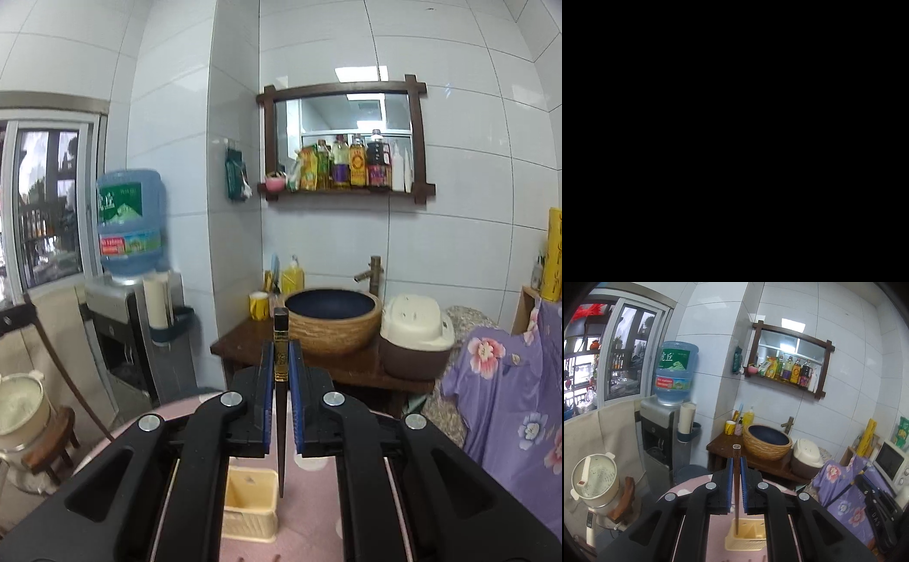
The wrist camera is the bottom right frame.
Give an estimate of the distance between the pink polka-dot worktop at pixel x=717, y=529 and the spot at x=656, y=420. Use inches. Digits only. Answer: 26.9
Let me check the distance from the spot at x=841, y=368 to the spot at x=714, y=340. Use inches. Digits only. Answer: 44.2
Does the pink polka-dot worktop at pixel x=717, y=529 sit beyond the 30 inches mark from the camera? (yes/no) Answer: No
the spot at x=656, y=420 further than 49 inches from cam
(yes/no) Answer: No
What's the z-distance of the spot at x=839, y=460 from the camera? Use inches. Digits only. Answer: 42.8
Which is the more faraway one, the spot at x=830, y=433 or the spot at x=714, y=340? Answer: spot at x=830, y=433
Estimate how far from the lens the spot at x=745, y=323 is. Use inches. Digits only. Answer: 32.0
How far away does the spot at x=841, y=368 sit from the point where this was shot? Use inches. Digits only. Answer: 33.2
